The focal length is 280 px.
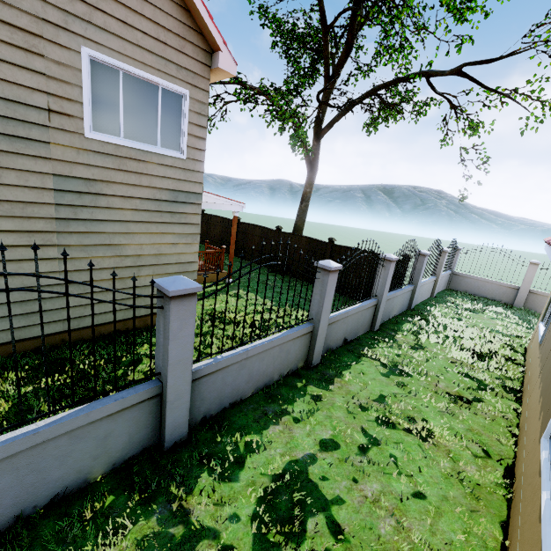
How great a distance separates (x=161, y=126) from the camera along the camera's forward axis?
6.00 metres

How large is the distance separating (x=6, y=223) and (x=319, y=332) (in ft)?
19.6

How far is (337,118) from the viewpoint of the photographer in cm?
1188

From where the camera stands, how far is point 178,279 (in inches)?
132

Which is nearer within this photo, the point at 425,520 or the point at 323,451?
the point at 425,520

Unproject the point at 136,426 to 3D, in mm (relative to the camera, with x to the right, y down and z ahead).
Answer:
(-1737, 1893, 3511)

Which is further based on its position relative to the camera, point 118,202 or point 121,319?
point 121,319

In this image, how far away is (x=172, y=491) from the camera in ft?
10.8

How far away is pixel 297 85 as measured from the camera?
9.89 m

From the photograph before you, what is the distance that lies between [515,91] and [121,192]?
1248cm

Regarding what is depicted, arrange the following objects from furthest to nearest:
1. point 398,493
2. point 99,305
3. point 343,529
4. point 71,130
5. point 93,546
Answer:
point 99,305, point 71,130, point 398,493, point 343,529, point 93,546

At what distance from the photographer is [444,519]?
3.43 metres

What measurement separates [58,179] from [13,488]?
457cm

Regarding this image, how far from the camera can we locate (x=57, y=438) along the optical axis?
9.38 ft

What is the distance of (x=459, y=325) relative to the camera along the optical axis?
10.1 meters

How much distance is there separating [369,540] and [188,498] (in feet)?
6.81

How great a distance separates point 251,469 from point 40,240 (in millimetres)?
5173

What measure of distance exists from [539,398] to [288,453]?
409cm

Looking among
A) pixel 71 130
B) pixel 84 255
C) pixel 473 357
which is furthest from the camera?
pixel 473 357

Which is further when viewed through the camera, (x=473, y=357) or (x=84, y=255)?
(x=473, y=357)

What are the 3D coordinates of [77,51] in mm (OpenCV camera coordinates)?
(-3289, -3726, 4702)

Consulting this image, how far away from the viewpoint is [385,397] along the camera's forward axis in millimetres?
5557

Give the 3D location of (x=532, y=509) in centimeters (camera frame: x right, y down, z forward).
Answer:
(262, 238, 286)
